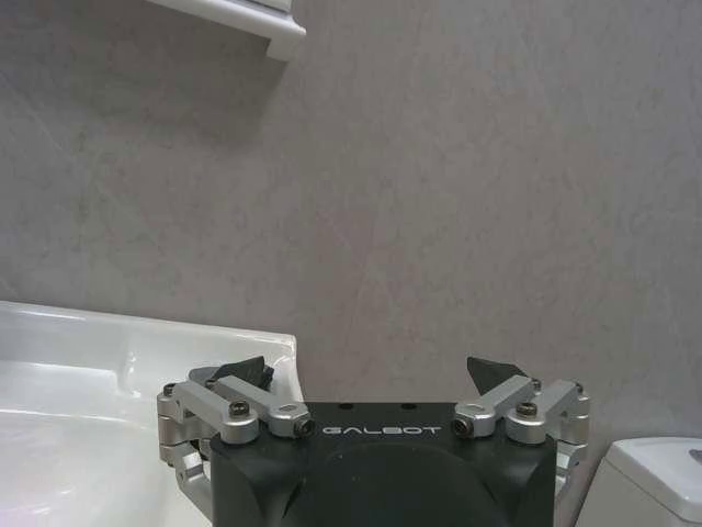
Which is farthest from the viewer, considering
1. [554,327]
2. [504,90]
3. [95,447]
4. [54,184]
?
[554,327]

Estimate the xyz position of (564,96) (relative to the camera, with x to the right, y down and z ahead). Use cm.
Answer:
(32.8, -25.4, 63.1)

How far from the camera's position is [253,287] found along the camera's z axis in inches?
23.87

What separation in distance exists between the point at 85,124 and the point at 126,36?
11.3 centimetres

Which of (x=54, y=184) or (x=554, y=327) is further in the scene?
(x=554, y=327)

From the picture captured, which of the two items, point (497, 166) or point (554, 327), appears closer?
point (497, 166)

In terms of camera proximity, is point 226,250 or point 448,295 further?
point 448,295

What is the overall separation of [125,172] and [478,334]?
1.896ft

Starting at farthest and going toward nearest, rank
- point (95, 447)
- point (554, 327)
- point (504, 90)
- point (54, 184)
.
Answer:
point (554, 327) → point (504, 90) → point (54, 184) → point (95, 447)

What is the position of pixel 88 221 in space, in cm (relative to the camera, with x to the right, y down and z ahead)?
(-31.8, -5.7, 52.9)

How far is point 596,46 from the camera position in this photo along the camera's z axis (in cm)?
62.1

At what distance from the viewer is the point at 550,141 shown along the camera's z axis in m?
0.647

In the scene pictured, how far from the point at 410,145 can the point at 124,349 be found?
471mm

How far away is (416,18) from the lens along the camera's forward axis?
0.558m

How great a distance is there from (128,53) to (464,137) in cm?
44.6

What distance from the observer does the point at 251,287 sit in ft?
1.986

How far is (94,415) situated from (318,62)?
0.500m

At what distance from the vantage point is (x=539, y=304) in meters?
0.723

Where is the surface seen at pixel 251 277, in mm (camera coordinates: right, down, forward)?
(-130, 15, 602)

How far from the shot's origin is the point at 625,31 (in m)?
0.625

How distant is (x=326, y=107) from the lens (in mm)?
564

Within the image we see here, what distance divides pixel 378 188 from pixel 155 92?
31.0cm

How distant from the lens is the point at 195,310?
594 mm
